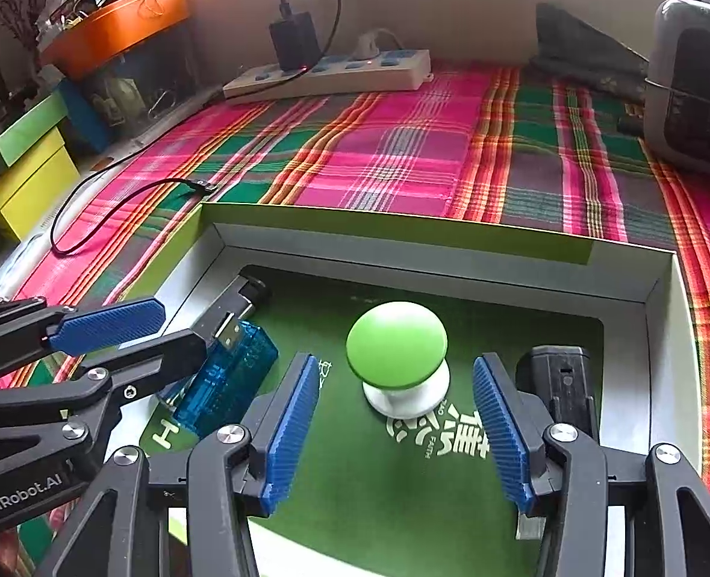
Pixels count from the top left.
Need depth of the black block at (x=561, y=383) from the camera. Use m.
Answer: Roughly 0.106 m from the viewpoint.
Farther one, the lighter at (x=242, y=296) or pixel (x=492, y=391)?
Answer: The lighter at (x=242, y=296) is further away.
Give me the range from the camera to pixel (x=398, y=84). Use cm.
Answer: Maybe 33.4 cm.
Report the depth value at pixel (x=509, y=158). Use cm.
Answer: I'd say 22.7 cm.
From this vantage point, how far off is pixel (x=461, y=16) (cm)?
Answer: It's roughly 33.6 cm from the lens.
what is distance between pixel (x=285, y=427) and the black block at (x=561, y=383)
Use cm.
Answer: My estimate is 8.7 cm.
